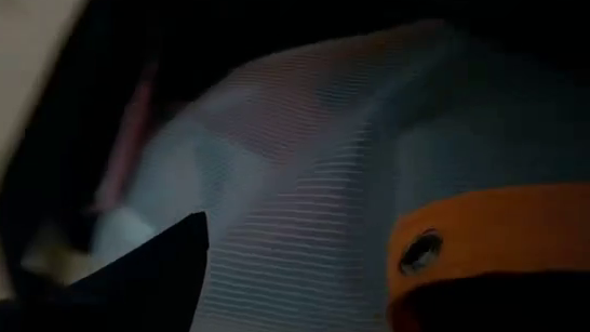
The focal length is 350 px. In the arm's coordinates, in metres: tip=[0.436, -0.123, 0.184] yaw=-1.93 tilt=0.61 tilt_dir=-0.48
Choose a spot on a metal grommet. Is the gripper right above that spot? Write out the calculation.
Metal grommet: pixel (421, 252)
Where the gripper would land: (259, 239)
Gap right in the picture ≈ 0.026 m
Gap up in the picture ≈ -0.009 m
Picture right, in the arm's axes = (cos(yaw), sin(yaw)) = (cos(-1.93), sin(-1.93)) = (-0.352, -0.936)
Picture up, in the arm's axes = (-sin(yaw), cos(yaw)) = (0.936, -0.352)
Move = gap right × picture right + gap up × picture up = 0.026 × (-0.352, -0.936) + (-0.009) × (0.936, -0.352) = (-0.018, -0.021) m
Target = tip + move = (0.436, -0.123) + (-0.018, -0.021) = (0.418, -0.144) m
Distance to move = √((-0.018)² + (-0.021)²) = 0.028 m
Lined up (within 0.02 m)? 0.028 ≥ 0.02, so no
